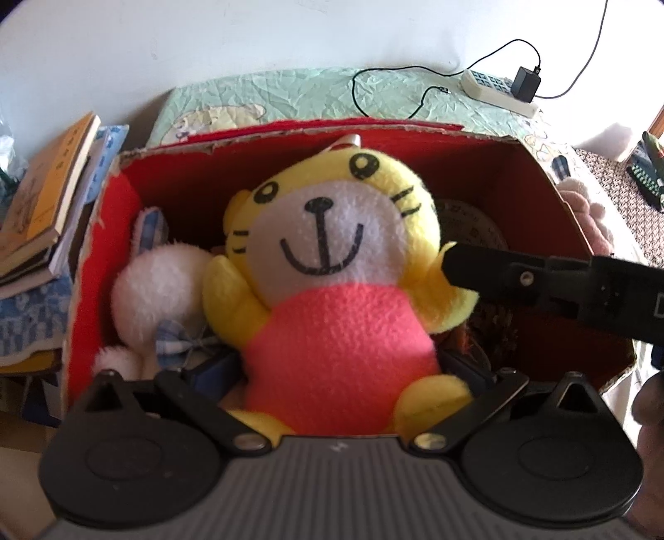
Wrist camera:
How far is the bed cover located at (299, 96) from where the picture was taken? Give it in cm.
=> 41.7 cm
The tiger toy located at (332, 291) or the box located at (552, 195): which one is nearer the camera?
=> The tiger toy
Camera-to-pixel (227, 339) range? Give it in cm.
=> 12.8 cm
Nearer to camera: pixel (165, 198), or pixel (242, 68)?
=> Pixel (165, 198)
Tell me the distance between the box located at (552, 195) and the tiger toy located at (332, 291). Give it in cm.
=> 17.0 cm
